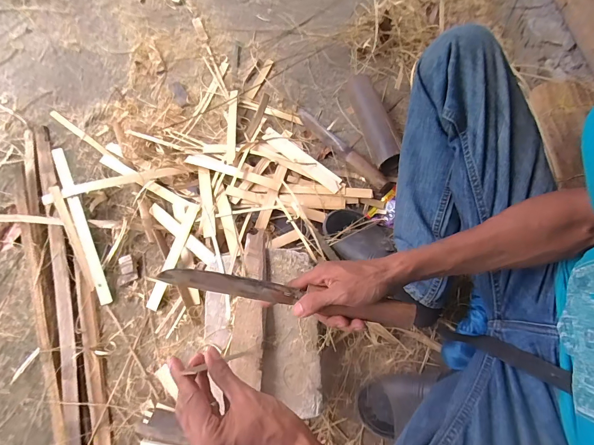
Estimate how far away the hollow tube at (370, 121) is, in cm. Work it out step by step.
Opposite edges: (354, 74), (395, 179)
Physical size across the line of sight ~ 27.1 cm
Size in the image = sqrt((395 - 354)**2 + (179 - 74)**2) = 113 px
Focal length ~ 320 px
Distance from the camera = focal length * physical size / size in the image = 320 * 27.1 / 113 = 76.7 cm
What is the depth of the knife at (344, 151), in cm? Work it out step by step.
Opposite edges: (298, 110), (388, 190)
Physical size across the line of sight ~ 28.9 cm
Size in the image = sqrt((388 - 298)**2 + (190 - 110)**2) = 120 px
Distance from the camera = focal length * physical size / size in the image = 320 * 28.9 / 120 = 77.1 cm
